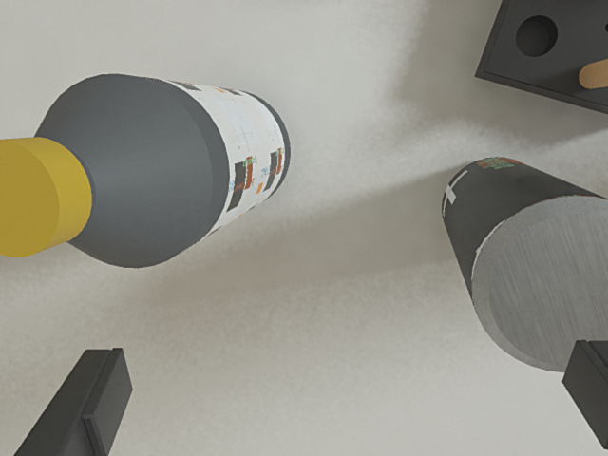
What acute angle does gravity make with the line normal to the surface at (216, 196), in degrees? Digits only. 90
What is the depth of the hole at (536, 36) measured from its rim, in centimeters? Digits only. 1.4
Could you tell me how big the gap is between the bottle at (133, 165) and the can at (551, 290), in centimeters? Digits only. 8.7
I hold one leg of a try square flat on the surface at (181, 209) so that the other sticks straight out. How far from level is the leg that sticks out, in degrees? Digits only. 32
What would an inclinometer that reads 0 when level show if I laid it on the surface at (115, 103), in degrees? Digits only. 58
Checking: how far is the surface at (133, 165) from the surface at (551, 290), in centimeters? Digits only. 12.5
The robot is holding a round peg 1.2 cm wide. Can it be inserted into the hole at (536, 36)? Yes
